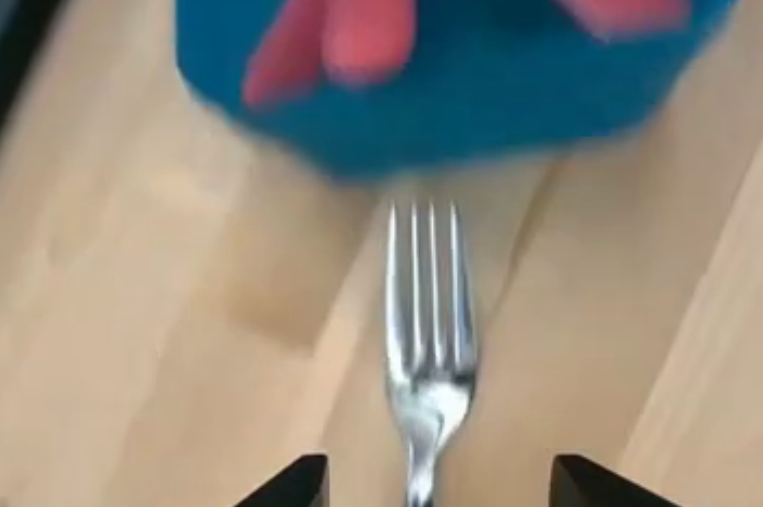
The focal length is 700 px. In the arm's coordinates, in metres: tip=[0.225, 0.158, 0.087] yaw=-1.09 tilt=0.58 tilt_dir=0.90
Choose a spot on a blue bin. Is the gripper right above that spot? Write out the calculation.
Blue bin: pixel (508, 85)
Where the gripper would land: (497, 484)
Offset right in the picture ~ 0.011 m
Offset up in the picture ~ 0.083 m
Picture right, in the arm's axes = (cos(yaw), sin(yaw)) = (cos(-1.09), sin(-1.09)) = (0.462, -0.887)
Picture up, in the arm's axes = (-sin(yaw), cos(yaw)) = (0.887, 0.462)
Move = offset right * picture right + offset up * picture up = 0.011 * (0.462, -0.887) + 0.083 * (0.887, 0.462) = (0.079, 0.029) m
New position = tip + move = (0.225, 0.158) + (0.079, 0.029) = (0.304, 0.187) m
Length of the move = sqrt(0.079**2 + 0.029**2) = 0.084 m
Lined up (within 0.02 m)? 0.084 >= 0.02, so no
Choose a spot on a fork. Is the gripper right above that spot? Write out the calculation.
Fork: pixel (432, 334)
Where the gripper would land: (497, 484)
Offset right in the picture ~ -0.018 m
Offset up in the picture ~ 0.044 m
Picture right, in the arm's axes = (cos(yaw), sin(yaw)) = (cos(-1.09), sin(-1.09)) = (0.462, -0.887)
Picture up, in the arm's axes = (-sin(yaw), cos(yaw)) = (0.887, 0.462)
Move = offset right * picture right + offset up * picture up = -0.018 * (0.462, -0.887) + 0.044 * (0.887, 0.462) = (0.031, 0.036) m
New position = tip + move = (0.225, 0.158) + (0.031, 0.036) = (0.256, 0.194) m
Length of the move = sqrt(0.031**2 + 0.036**2) = 0.048 m
Lined up (within 0.02 m)? 0.048 >= 0.02, so no
